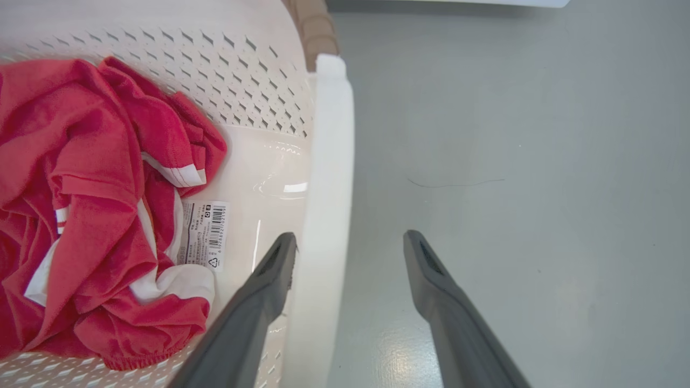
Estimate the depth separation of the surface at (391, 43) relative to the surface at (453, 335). 0.161 m
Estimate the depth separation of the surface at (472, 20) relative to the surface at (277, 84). 0.057 m
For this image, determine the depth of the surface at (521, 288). 0.199 m
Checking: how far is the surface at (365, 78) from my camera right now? 0.225 m
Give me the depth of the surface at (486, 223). 0.205 m
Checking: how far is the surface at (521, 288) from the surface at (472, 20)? 0.222 m
